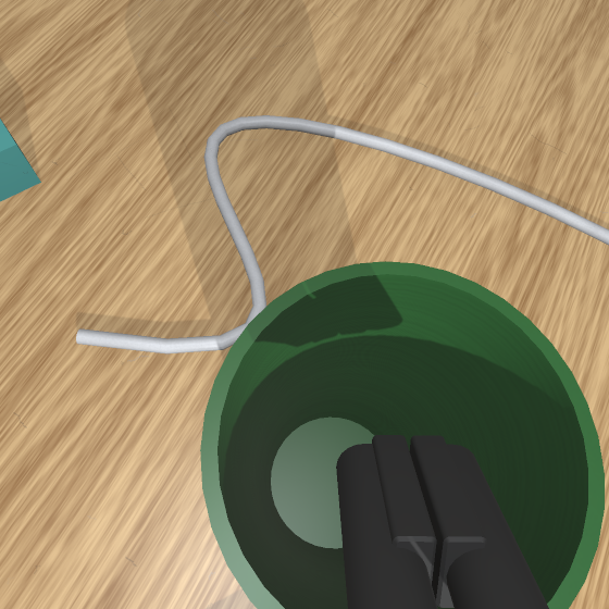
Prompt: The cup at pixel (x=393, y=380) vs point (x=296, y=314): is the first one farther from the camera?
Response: yes

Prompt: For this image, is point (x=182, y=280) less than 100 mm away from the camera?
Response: no

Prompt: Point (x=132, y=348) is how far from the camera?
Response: The depth is 207 mm.

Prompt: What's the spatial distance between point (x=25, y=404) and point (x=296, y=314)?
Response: ~142 mm

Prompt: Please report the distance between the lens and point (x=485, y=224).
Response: The camera is 246 mm from point (x=485, y=224).

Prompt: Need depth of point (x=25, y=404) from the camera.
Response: Maybe 200 mm.

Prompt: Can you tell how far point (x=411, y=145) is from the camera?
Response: About 260 mm from the camera.

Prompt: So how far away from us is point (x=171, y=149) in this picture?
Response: About 249 mm.

